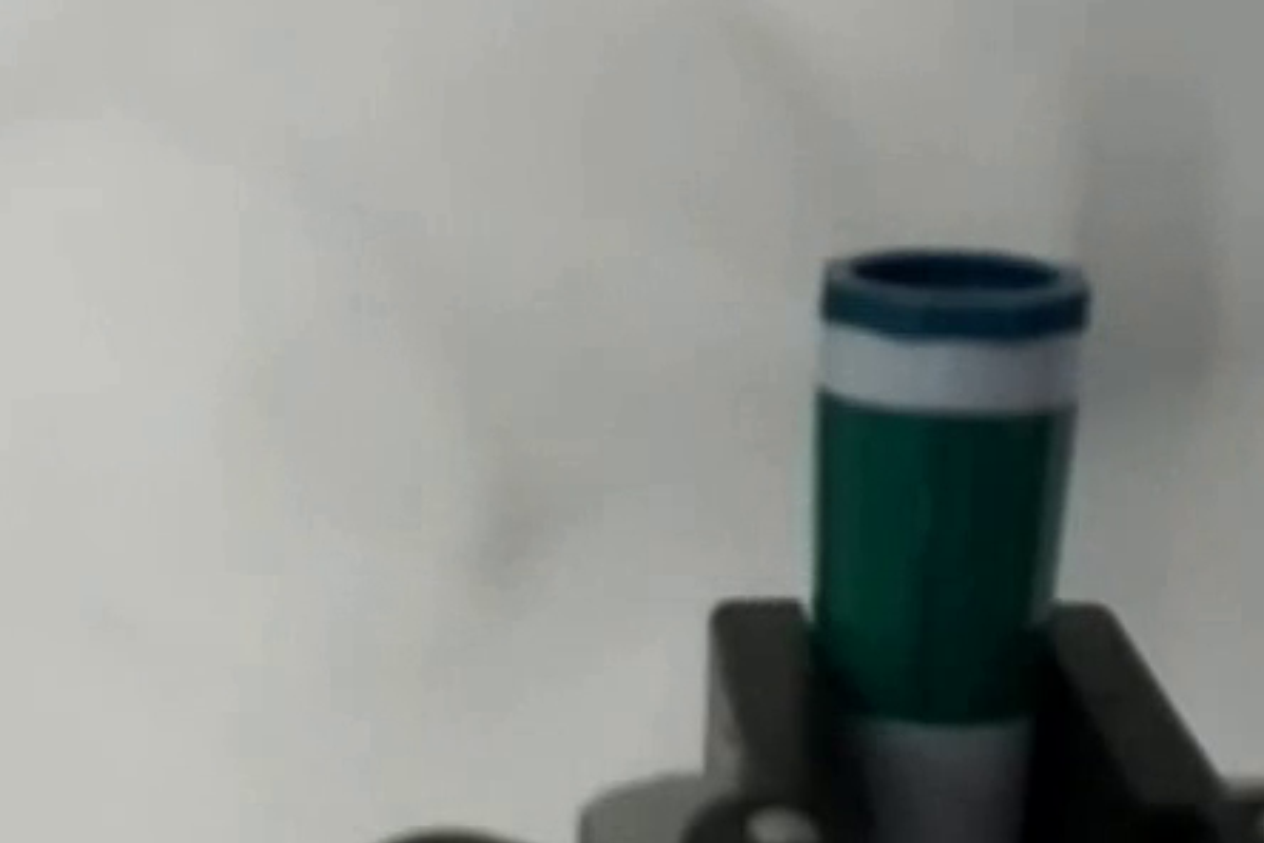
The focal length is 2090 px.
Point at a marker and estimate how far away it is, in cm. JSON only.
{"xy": [949, 326], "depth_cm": 14.8}
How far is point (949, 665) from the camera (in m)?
0.156
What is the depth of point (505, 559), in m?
0.342
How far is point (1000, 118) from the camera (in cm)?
28.5
